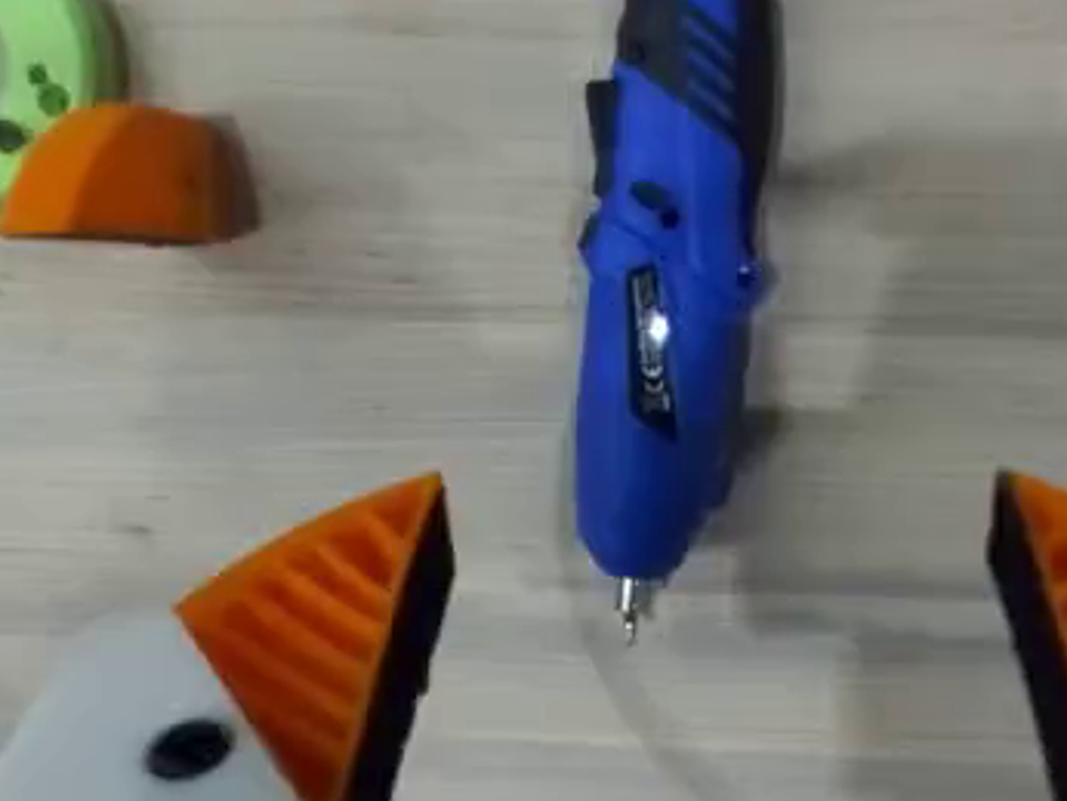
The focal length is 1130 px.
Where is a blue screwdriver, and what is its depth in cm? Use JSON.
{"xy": [670, 251], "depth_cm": 32.6}
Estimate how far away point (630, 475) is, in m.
0.334
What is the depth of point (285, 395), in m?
0.380
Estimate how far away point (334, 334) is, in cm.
37.6
